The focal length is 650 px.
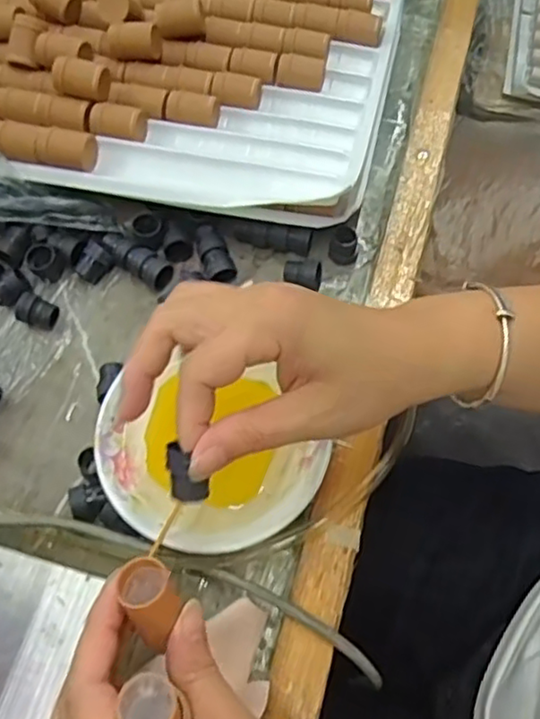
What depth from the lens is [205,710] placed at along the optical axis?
253mm

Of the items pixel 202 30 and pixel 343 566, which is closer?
pixel 343 566

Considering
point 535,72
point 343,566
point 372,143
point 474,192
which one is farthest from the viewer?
point 535,72

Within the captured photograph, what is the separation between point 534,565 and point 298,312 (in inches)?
11.12

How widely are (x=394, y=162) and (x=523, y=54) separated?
422 millimetres

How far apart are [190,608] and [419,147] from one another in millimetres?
353

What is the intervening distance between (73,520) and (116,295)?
156 mm

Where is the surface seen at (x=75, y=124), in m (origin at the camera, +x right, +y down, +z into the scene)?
(-0.136, -0.165, 0.446)

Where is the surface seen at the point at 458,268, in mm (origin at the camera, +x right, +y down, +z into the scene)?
(190, -93, 645)

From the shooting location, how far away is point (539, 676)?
0.342 m

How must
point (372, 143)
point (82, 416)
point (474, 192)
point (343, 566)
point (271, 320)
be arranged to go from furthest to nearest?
1. point (474, 192)
2. point (372, 143)
3. point (82, 416)
4. point (343, 566)
5. point (271, 320)

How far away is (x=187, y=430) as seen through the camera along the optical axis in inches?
10.53

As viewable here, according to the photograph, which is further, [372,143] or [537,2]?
[537,2]

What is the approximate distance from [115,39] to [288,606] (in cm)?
40.1

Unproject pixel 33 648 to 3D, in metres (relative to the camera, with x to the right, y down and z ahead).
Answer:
(-0.112, 0.137, 0.317)

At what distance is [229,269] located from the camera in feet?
1.425

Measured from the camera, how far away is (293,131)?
1.492ft

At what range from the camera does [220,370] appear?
0.260 m

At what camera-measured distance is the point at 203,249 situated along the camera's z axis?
0.444m

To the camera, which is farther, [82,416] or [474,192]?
[474,192]

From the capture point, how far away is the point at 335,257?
0.449 m

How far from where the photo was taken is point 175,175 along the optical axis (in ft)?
1.401

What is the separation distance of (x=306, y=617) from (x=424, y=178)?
0.985ft
